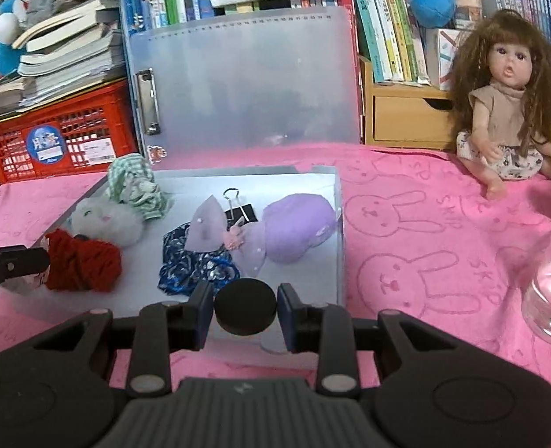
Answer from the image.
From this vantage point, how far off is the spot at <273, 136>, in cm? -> 47.2
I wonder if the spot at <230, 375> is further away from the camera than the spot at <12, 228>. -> no
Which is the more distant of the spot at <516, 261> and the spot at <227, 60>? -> spot at <227, 60>
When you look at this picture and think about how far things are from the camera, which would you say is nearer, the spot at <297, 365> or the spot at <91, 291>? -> spot at <297, 365>
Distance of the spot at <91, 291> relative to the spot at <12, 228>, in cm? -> 25.5
